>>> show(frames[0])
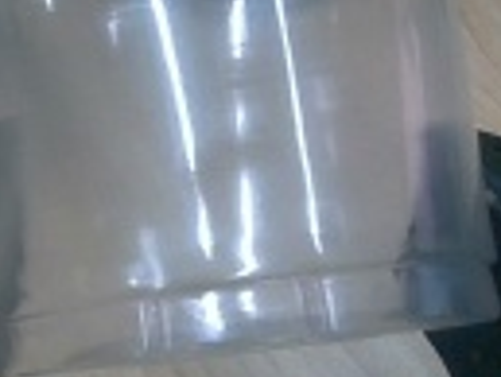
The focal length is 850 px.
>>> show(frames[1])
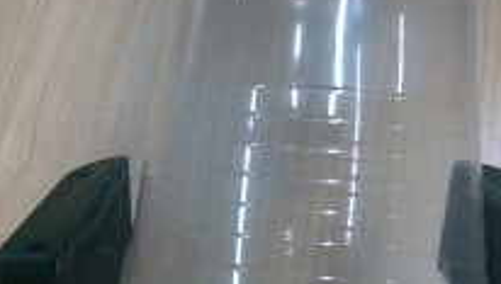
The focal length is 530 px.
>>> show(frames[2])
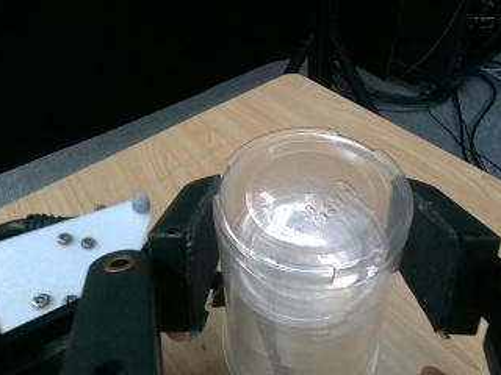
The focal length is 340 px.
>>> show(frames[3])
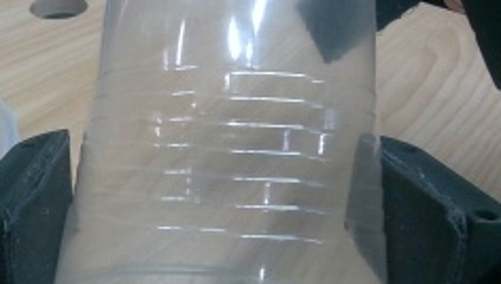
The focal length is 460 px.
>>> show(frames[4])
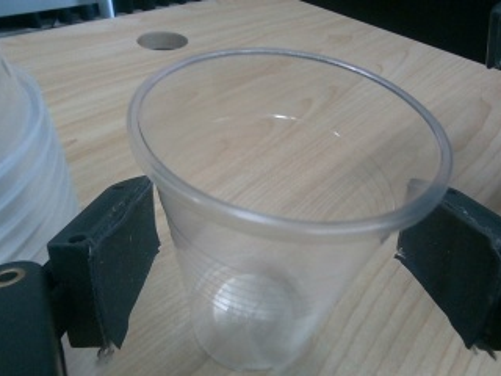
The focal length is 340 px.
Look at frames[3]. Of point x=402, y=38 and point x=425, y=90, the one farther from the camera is point x=402, y=38.
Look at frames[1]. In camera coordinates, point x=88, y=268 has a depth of 3.0 inches.
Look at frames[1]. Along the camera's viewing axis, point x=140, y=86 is 8.2 inches out.
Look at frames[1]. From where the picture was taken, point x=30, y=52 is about 8.9 inches away.
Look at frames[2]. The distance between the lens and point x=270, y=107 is 18.8 inches.
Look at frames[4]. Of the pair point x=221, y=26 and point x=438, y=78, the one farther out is point x=221, y=26.
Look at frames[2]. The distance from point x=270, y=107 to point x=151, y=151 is 6.8 inches.
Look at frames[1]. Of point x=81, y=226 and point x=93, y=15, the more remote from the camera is point x=93, y=15.
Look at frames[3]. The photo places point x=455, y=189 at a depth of 3.3 inches.
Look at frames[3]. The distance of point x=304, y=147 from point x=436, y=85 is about 11.9 inches.
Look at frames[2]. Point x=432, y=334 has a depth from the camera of 9.7 inches.
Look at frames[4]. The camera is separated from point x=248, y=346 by 4.3 inches.
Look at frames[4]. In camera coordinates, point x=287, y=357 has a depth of 4.8 inches.
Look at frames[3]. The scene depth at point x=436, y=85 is 14.0 inches.
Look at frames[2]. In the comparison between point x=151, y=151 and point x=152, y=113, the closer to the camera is point x=151, y=151.
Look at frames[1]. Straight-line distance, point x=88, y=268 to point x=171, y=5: 6.5 inches.
